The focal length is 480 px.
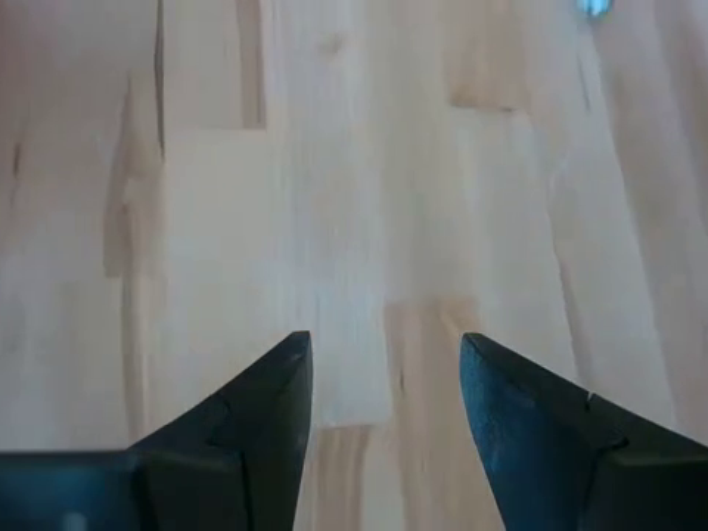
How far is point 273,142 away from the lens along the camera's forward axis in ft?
0.686

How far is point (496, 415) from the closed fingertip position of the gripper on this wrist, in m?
0.030

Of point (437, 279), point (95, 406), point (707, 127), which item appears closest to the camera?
point (95, 406)

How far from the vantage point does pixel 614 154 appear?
245mm

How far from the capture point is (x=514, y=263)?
0.720 feet

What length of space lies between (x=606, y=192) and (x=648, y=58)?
0.090m

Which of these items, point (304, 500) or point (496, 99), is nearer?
point (304, 500)

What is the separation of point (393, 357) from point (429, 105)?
12.0cm

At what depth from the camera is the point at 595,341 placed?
219 mm

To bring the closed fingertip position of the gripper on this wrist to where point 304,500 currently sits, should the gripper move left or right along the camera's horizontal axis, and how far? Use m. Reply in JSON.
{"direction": "left", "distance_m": 0.027}

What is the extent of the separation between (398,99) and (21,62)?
162 millimetres

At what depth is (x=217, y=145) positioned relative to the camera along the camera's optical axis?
8.01 inches

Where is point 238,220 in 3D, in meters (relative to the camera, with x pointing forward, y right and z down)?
(0.198, -0.048, -0.019)

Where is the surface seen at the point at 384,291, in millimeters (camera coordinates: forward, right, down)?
(204, 13, 11)

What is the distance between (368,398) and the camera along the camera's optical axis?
193 mm

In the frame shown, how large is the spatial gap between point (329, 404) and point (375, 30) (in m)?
0.176

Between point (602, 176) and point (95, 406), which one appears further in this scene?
point (602, 176)

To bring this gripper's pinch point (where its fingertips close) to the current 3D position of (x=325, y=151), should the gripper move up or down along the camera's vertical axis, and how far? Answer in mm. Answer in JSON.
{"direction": "up", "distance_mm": 71}

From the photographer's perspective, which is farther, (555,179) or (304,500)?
(555,179)

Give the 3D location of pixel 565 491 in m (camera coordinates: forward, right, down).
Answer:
(0.066, 0.029, 0.031)

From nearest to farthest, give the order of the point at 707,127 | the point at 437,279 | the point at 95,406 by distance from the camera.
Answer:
the point at 95,406 < the point at 437,279 < the point at 707,127

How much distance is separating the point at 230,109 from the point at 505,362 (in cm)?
16.8

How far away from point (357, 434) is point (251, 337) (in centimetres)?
5.7

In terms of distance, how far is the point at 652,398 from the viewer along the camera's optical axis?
218 millimetres

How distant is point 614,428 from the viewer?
6.4cm

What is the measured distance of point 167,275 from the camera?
187mm

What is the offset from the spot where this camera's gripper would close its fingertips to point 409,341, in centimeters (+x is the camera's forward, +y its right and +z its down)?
(9.2, 1.5, 1.2)
